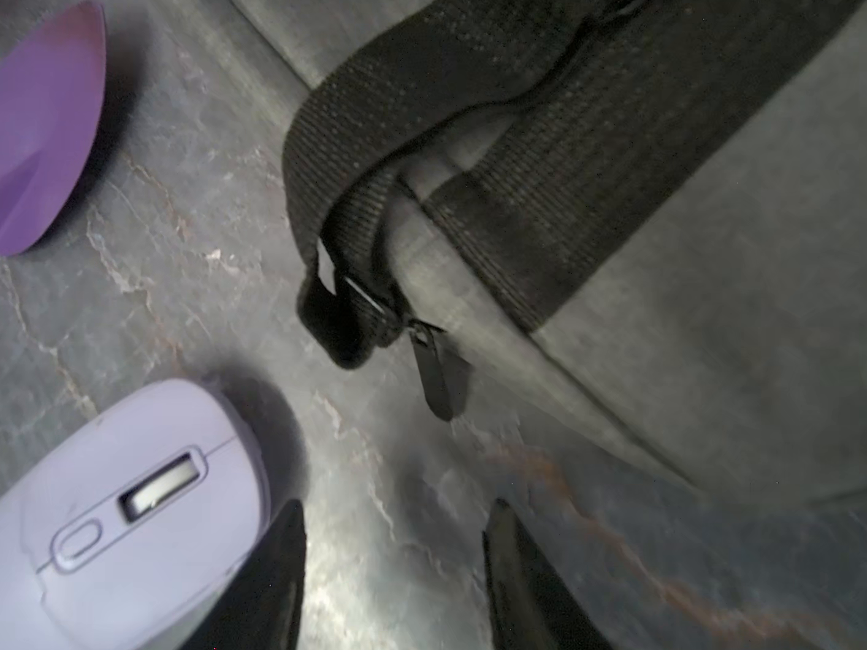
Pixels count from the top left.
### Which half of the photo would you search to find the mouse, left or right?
Left

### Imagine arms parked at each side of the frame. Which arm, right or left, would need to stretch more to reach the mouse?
Right

